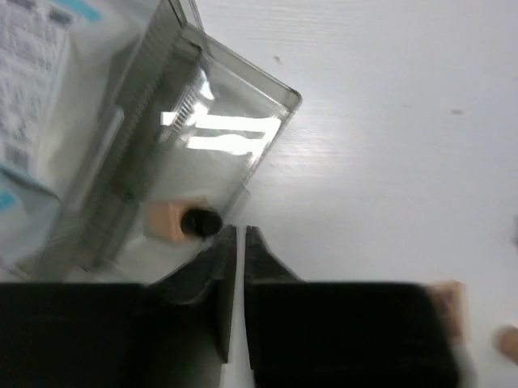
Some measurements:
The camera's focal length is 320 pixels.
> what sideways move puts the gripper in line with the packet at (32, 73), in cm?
About 13.1 cm left.
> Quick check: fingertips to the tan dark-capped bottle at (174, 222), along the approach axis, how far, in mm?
48 mm forward.
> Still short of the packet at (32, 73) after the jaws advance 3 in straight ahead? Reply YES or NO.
YES
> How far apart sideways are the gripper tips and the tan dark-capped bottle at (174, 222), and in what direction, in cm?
My estimate is 5.2 cm left.
